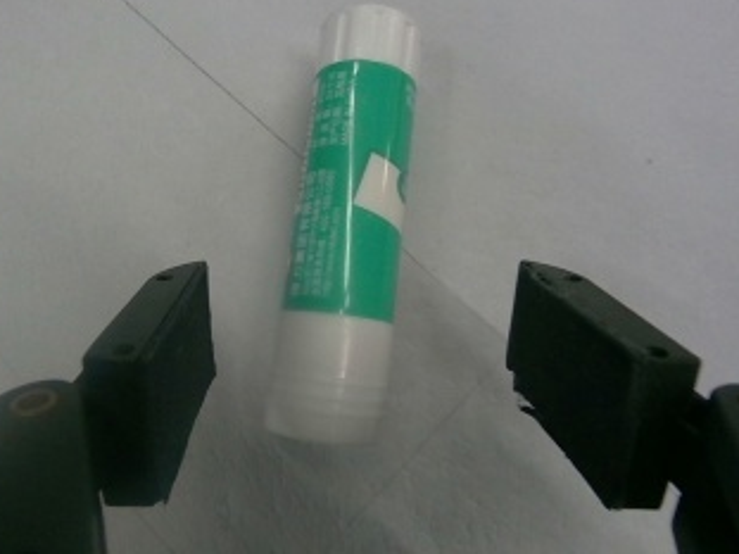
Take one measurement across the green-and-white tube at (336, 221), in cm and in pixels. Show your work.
Real size ≈ 2.3 cm
Opposite edges: (295, 215), (401, 231)
Size in the image = sqrt((401 - 295)^2 + (231 - 215)^2) = 107 px
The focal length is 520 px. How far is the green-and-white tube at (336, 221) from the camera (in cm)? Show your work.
Distance from the camera = focal length * real size / size in the image = 520 * 2.3 / 107 = 11.2 cm
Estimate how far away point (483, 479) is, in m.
0.122
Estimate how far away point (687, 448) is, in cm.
6.5
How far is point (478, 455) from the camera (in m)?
0.123
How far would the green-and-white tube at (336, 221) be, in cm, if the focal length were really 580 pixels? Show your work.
Distance from the camera = focal length * real size / size in the image = 580 * 2.3 / 107 = 12.5 cm
